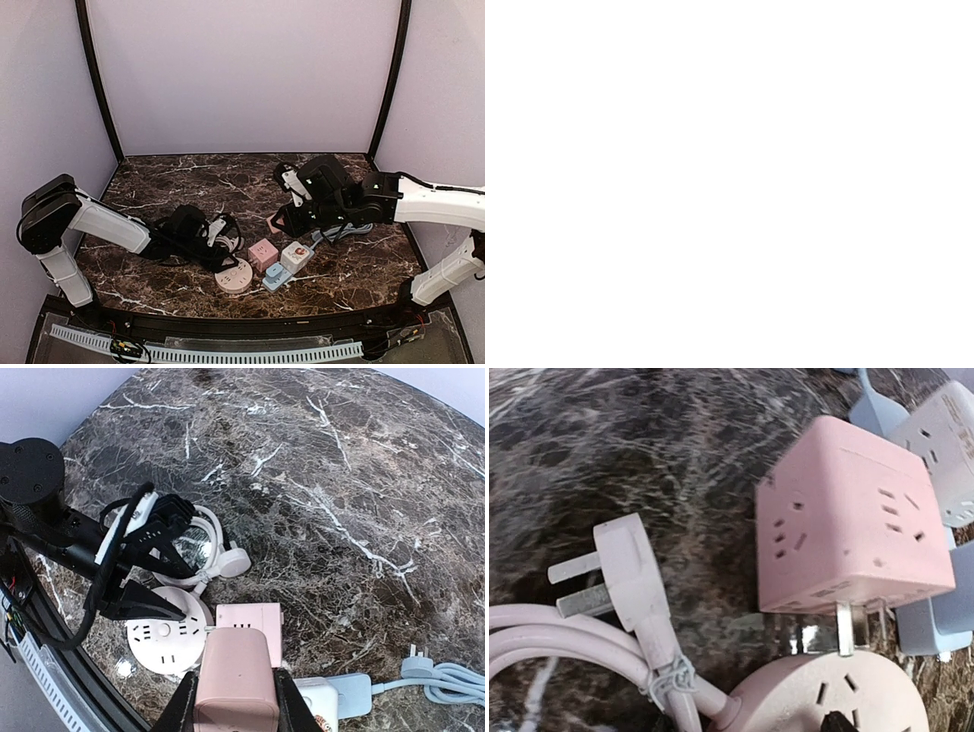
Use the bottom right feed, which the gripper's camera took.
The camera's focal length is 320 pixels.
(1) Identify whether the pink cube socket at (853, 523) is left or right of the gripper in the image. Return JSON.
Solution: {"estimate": "right"}
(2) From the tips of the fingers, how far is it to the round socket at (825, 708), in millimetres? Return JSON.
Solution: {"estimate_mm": 26}
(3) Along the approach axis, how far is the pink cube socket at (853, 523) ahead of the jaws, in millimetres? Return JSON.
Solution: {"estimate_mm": 21}
